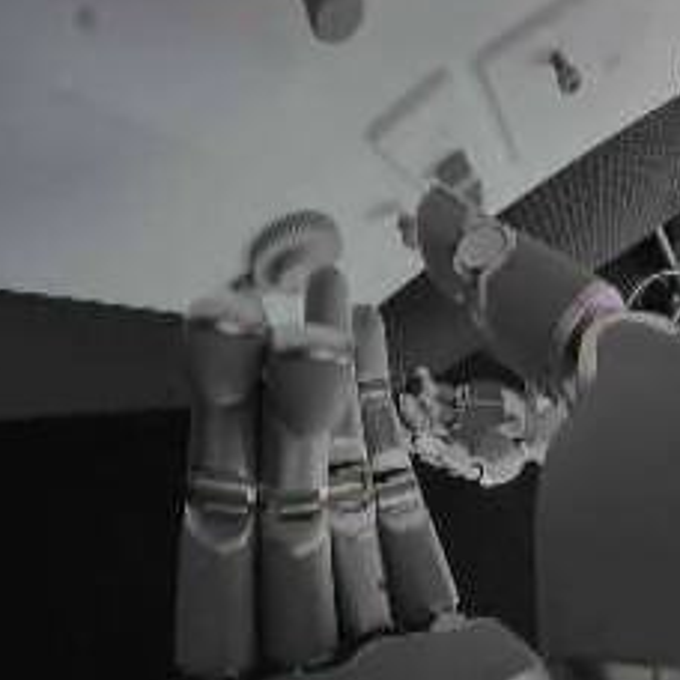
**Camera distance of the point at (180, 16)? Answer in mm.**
131 mm

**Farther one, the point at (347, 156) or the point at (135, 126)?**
the point at (347, 156)

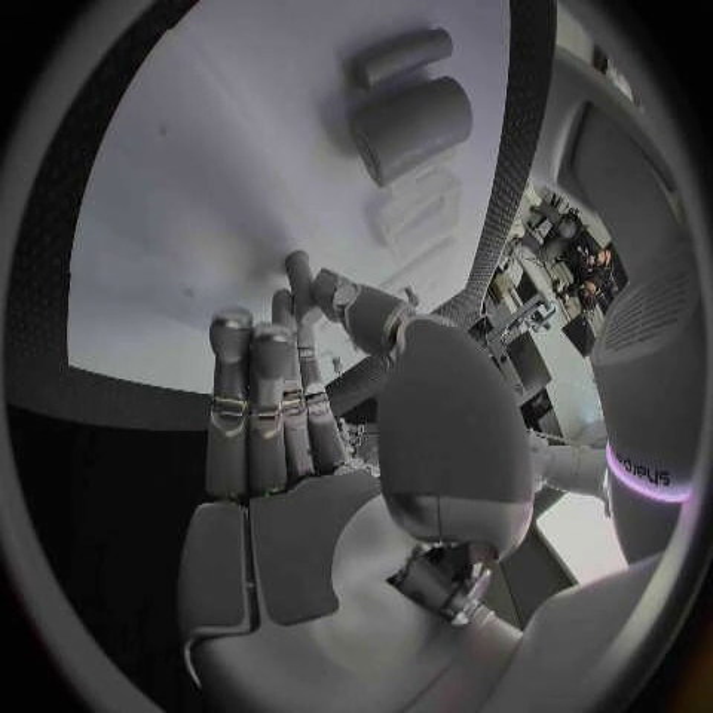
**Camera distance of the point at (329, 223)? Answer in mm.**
129 mm

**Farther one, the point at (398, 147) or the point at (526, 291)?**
the point at (526, 291)

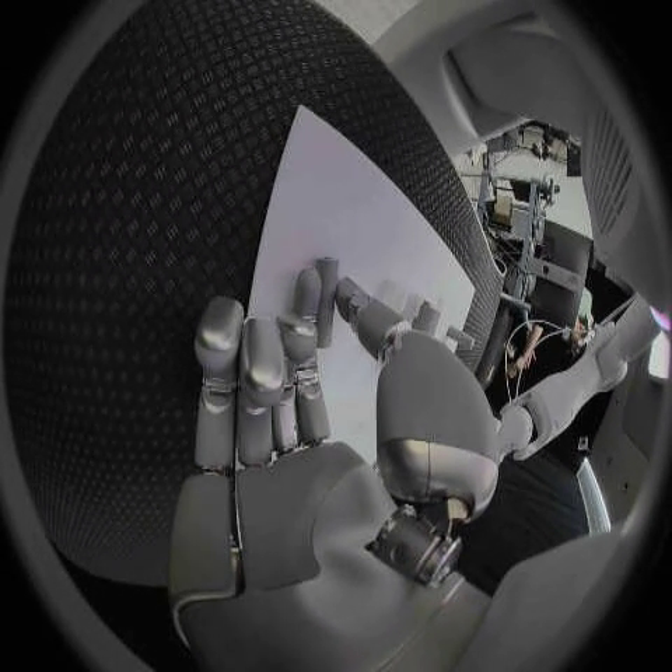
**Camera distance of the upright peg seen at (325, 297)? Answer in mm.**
130 mm

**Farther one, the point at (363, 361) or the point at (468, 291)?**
the point at (468, 291)

